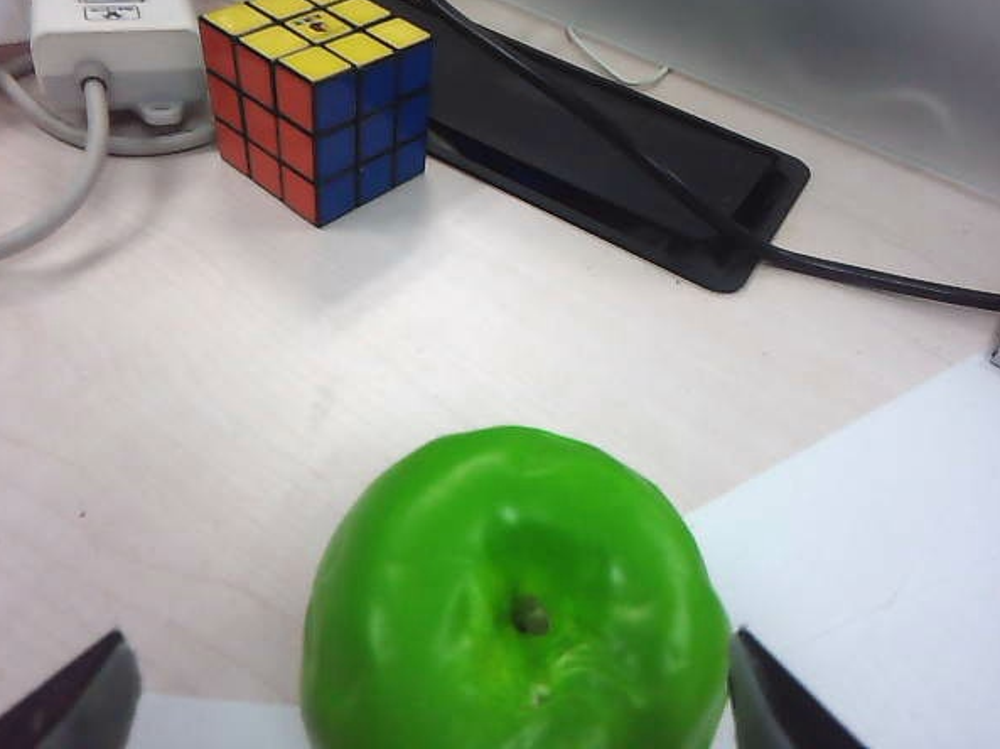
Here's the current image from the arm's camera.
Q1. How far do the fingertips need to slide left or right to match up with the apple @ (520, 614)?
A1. 0.4 in right

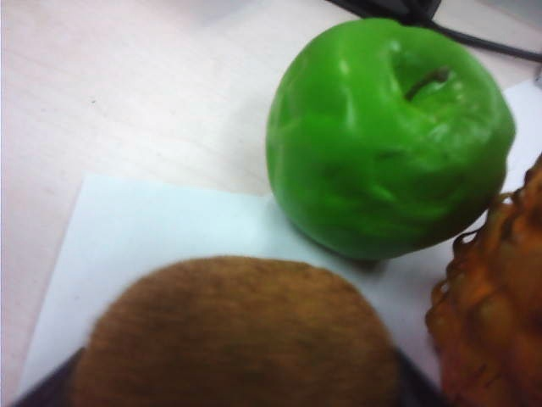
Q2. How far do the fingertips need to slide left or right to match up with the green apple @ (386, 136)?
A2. 1.4 in right

